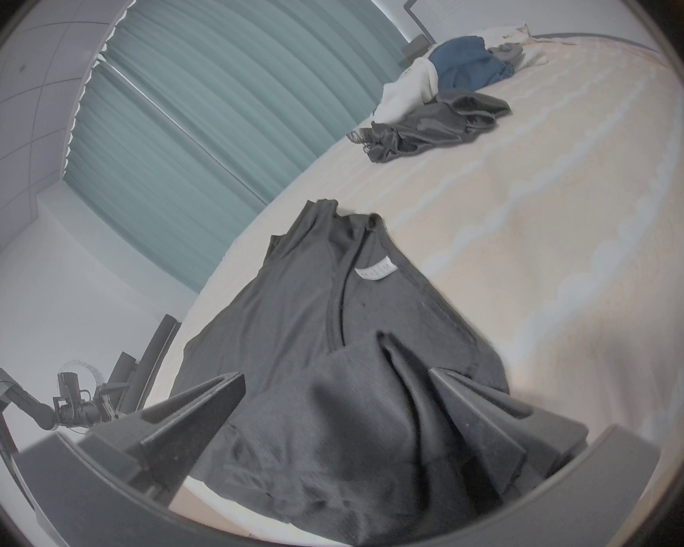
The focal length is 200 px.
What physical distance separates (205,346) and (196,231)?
1921 mm

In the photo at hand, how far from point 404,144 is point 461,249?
0.791ft

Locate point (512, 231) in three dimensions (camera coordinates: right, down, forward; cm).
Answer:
(10.9, -2.7, 10.6)

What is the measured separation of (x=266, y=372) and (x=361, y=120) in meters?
1.660

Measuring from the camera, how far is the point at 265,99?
111.8 cm

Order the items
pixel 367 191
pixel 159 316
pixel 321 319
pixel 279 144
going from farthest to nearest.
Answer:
pixel 159 316, pixel 279 144, pixel 367 191, pixel 321 319

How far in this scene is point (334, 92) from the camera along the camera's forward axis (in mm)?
1141

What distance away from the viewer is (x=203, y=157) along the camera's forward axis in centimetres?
131.3

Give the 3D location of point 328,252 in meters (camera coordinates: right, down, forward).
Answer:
(-0.016, -0.024, 0.240)

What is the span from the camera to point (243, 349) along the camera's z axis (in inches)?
9.22

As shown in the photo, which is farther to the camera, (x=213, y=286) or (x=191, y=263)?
(x=191, y=263)

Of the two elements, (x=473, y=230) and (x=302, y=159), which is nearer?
(x=473, y=230)

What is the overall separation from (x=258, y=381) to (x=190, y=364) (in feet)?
1.137

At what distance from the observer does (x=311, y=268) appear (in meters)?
0.250

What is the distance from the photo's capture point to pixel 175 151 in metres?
1.230

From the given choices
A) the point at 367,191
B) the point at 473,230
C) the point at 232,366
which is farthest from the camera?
the point at 367,191

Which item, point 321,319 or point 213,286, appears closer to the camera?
point 321,319

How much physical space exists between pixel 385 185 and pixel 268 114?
1521 millimetres

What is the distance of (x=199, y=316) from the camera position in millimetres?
652

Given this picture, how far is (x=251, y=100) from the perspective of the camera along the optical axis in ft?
3.636

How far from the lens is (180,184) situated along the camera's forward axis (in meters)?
1.420

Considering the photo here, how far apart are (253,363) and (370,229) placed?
19.5 cm

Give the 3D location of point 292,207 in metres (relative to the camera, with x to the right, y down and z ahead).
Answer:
(-0.161, -0.217, 0.629)
